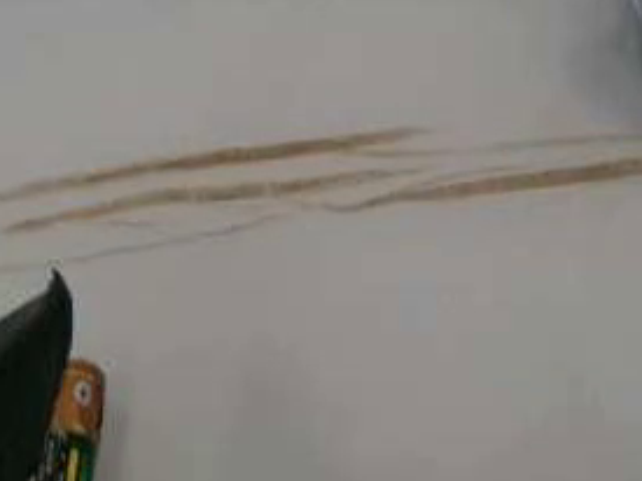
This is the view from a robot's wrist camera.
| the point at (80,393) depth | 15.3 centimetres |
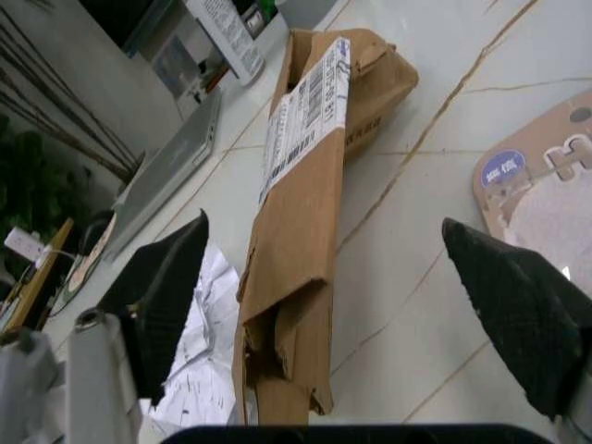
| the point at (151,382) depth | 8.1 centimetres |
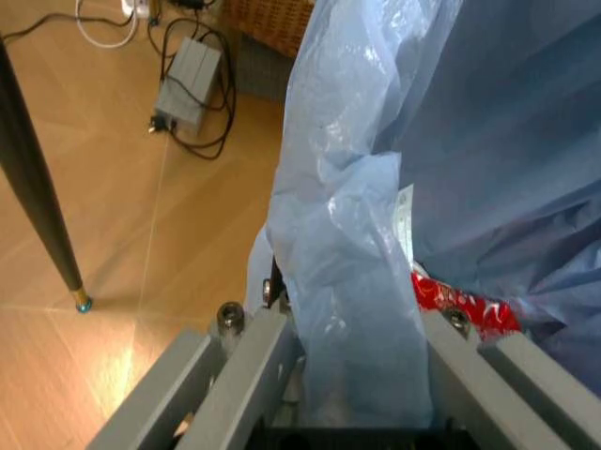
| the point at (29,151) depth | 38.9 centimetres |
